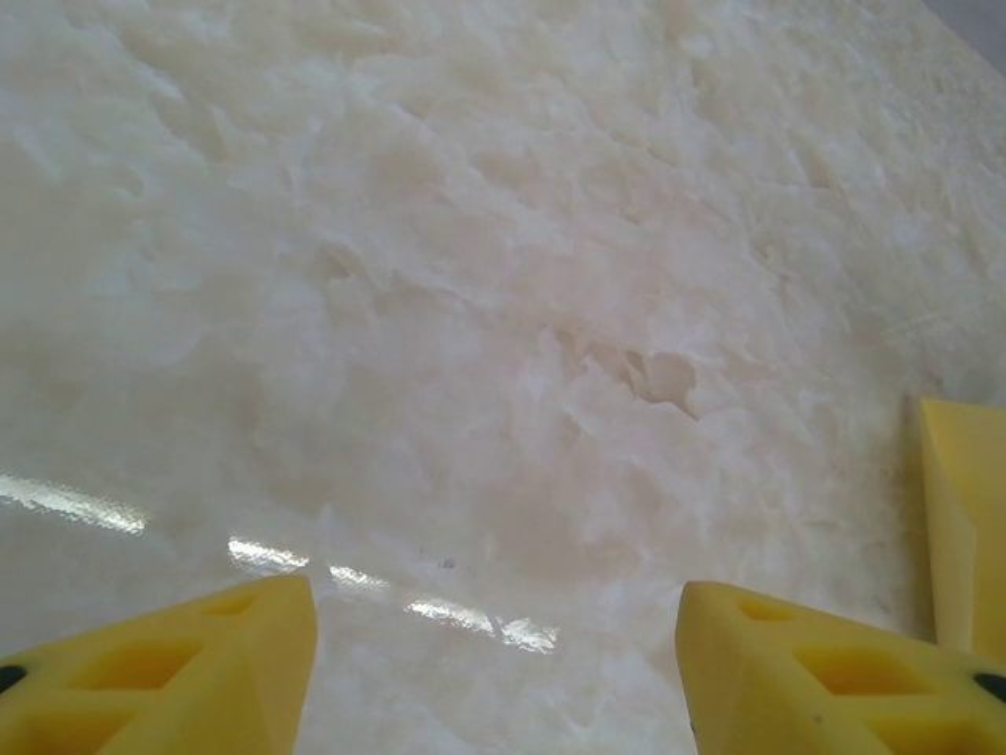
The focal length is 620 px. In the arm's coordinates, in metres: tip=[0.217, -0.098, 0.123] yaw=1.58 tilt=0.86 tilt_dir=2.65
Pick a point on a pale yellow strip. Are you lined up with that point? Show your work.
Pale yellow strip: pixel (962, 521)
Spot straight below the gripper: (312, 579)
Gap right in the image ≈ 0.286 m
Gap up in the image ≈ 0.024 m
Image right, in the arm's axes = (cos(yaw), sin(yaw)) = (cos(1.58), sin(1.58)) = (-0.009, 1.000)
Image up, in the arm's axes = (-sin(yaw), cos(yaw)) = (-1.000, -0.009)
Move = gap right × image right + gap up × image up = 0.286 × (-0.009, 1.000) + 0.024 × (-1.000, -0.009) = (-0.027, 0.286) m
Target = tip + move = (0.217, -0.098) + (-0.027, 0.286) = (0.190, 0.188) m
Length of the move = √((-0.027)² + 0.286²) = 0.287 m
Lined up (within 0.02 m)? 0.287 ≥ 0.02, so no
